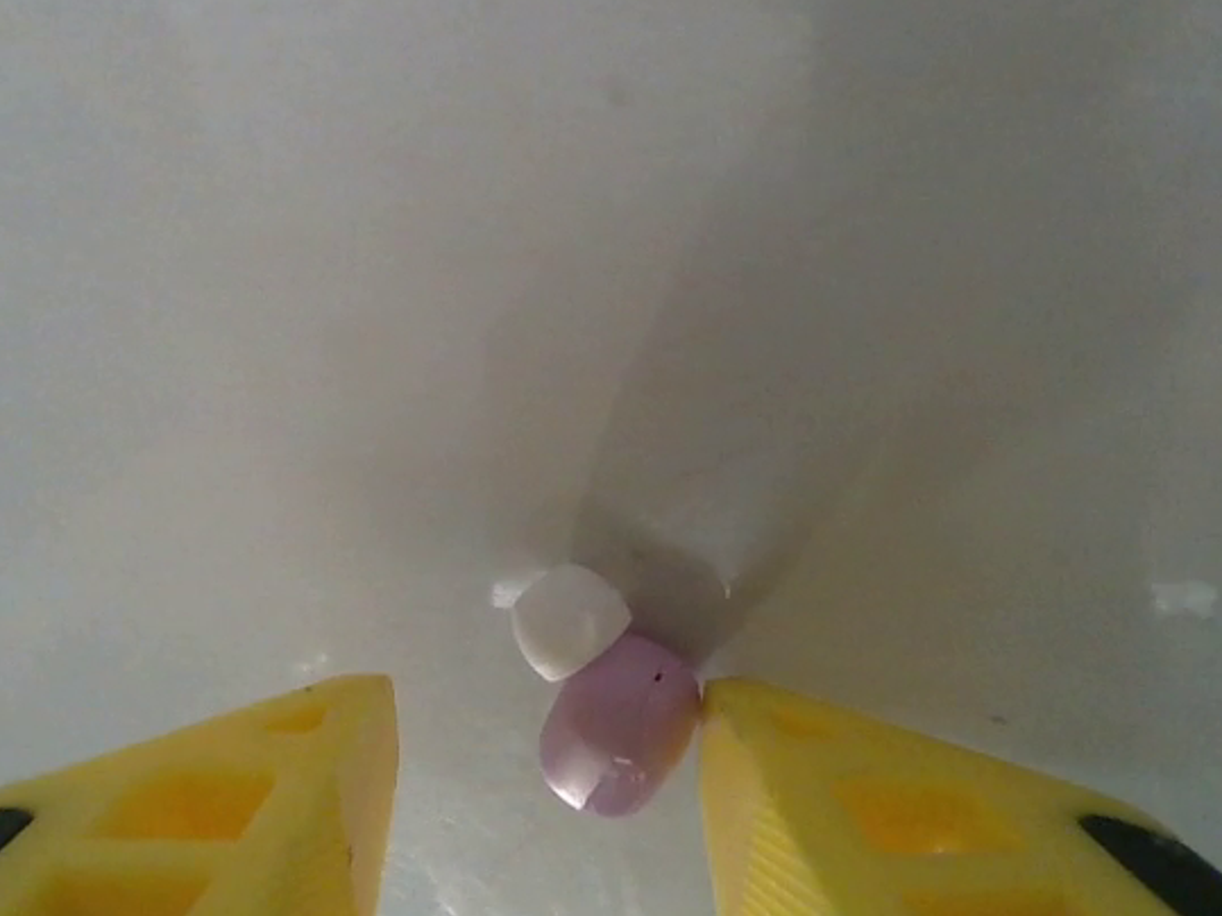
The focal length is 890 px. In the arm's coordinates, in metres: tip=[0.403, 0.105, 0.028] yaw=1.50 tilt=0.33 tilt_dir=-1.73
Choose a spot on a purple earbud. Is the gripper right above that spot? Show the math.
Purple earbud: at (615, 728)
Spot straight below the gripper: (547, 718)
Offset right in the picture: about 0.007 m
Offset up in the picture: about 0.002 m
Picture right, in the arm's axes = (cos(yaw), sin(yaw)) = (cos(1.50), sin(1.50)) = (0.071, 0.997)
Picture up, in the arm's axes = (-sin(yaw), cos(yaw)) = (-0.997, 0.071)
Move = offset right * picture right + offset up * picture up = 0.007 * (0.071, 0.997) + 0.002 * (-0.997, 0.071) = (-0.001, 0.007) m
Goal = tip + move = (0.403, 0.105) + (-0.001, 0.007) = (0.402, 0.112) m
Distance to move = sqrt((-0.001)^2 + 0.007^2) = 0.007 m
Lined up (within 0.02 m)? 0.007 < 0.02, so yes
